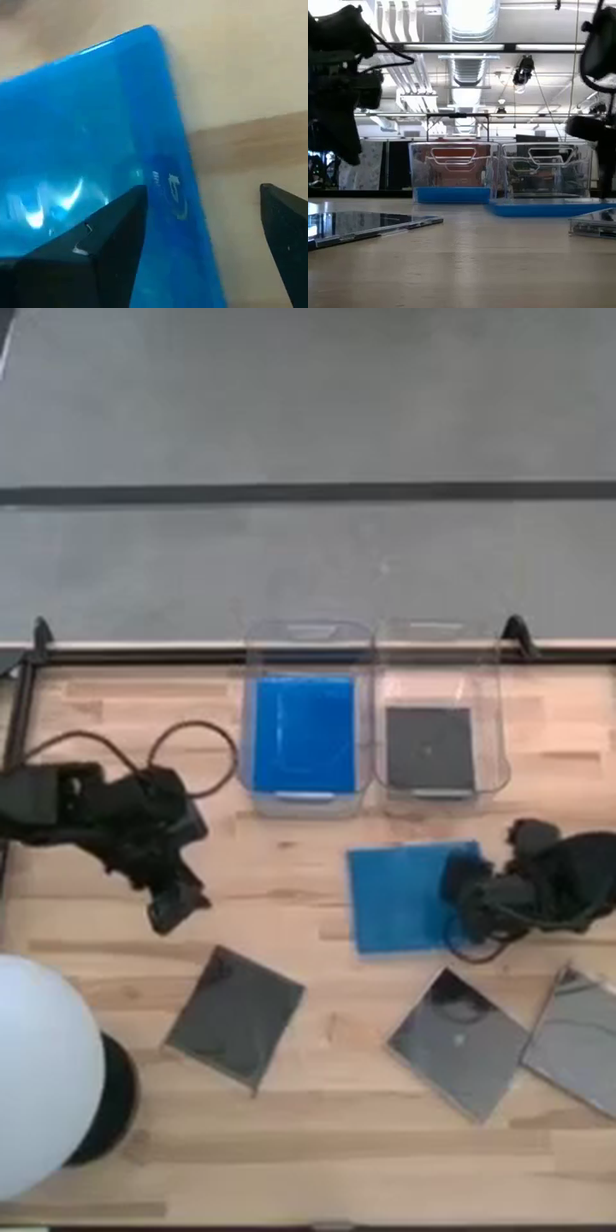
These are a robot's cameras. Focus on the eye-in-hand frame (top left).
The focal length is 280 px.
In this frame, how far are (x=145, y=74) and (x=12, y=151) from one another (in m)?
0.083

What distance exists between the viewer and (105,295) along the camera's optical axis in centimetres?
6.6

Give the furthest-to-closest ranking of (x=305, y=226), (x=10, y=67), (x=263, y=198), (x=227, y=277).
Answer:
(x=10, y=67), (x=227, y=277), (x=263, y=198), (x=305, y=226)

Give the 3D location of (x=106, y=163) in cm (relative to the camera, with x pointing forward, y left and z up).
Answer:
(13.5, 2.2, -0.5)

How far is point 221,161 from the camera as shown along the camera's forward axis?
0.112m

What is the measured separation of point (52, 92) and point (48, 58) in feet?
0.052

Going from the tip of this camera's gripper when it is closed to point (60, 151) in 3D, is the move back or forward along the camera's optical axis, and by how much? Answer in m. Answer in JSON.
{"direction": "forward", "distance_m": 0.035}

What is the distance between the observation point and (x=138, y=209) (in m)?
0.092

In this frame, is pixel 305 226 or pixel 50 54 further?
pixel 50 54

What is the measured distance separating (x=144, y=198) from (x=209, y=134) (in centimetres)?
3.7

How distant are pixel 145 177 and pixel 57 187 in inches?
1.85

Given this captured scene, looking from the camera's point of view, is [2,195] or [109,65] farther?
[2,195]

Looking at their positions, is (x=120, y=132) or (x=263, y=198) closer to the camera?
(x=263, y=198)

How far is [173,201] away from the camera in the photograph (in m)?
0.126

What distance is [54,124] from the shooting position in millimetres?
142

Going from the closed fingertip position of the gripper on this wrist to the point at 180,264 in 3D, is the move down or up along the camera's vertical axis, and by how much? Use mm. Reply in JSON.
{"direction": "down", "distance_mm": 33}

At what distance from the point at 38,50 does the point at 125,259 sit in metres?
0.108

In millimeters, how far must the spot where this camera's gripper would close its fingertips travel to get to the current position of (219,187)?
9

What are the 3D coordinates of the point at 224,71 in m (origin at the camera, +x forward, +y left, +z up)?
(0.108, -0.028, 0.033)

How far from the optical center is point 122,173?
133 mm

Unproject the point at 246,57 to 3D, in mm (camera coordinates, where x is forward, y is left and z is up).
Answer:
(104, -36, 37)

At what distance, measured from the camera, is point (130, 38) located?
0.121 metres

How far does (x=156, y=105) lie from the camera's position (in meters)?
0.124

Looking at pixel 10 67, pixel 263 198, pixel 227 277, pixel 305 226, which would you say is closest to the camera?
pixel 305 226

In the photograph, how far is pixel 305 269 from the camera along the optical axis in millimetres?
70

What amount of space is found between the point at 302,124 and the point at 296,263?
5.1 cm

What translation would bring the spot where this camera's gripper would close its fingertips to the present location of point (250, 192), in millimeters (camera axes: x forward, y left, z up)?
(1, -17, 3)
